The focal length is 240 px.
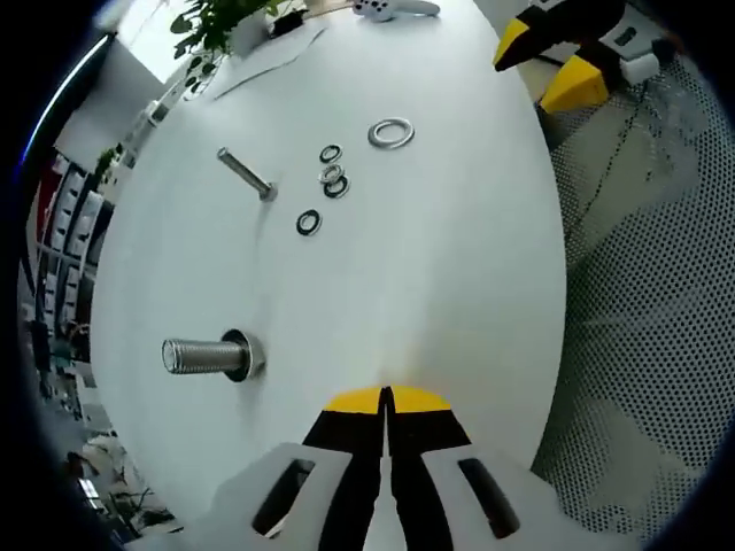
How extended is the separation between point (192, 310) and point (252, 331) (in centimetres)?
8.7

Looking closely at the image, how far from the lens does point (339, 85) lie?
0.652 feet

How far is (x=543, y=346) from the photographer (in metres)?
0.11

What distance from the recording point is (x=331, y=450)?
0.187 feet

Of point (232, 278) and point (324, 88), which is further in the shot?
point (324, 88)

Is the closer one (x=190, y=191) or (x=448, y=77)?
(x=448, y=77)

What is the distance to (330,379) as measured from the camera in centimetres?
13.2

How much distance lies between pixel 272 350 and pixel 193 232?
170 mm

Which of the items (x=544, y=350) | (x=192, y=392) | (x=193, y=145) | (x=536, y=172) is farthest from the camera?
(x=193, y=145)

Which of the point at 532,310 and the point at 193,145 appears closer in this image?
the point at 532,310

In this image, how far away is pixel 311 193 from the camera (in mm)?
165

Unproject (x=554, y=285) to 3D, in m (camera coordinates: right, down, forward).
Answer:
(0.098, 0.003, 0.113)

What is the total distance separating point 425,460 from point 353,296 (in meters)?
0.10

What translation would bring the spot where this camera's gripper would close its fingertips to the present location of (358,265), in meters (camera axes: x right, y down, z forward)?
(-0.011, -0.059, 0.019)

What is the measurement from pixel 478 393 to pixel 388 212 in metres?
0.12

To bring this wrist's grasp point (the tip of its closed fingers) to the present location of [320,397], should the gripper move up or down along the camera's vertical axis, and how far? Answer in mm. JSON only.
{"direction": "down", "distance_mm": 20}

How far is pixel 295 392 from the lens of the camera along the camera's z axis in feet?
0.44

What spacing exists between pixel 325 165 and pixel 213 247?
0.413 ft

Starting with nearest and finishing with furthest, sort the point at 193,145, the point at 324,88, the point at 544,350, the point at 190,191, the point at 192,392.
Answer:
the point at 544,350 < the point at 192,392 < the point at 324,88 < the point at 190,191 < the point at 193,145

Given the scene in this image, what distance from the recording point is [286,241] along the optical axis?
0.527 feet

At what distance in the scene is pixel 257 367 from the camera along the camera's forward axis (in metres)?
0.14

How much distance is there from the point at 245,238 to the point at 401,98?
0.18 m

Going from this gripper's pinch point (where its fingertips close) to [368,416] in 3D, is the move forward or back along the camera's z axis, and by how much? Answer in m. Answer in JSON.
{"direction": "back", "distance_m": 0.047}

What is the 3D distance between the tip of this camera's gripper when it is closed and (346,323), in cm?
3.4

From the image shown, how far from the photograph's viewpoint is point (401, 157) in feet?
0.51

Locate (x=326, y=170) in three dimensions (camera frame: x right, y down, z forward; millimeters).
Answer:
(-41, -82, 167)

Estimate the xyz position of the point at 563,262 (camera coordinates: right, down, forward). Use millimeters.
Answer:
(107, -10, 114)
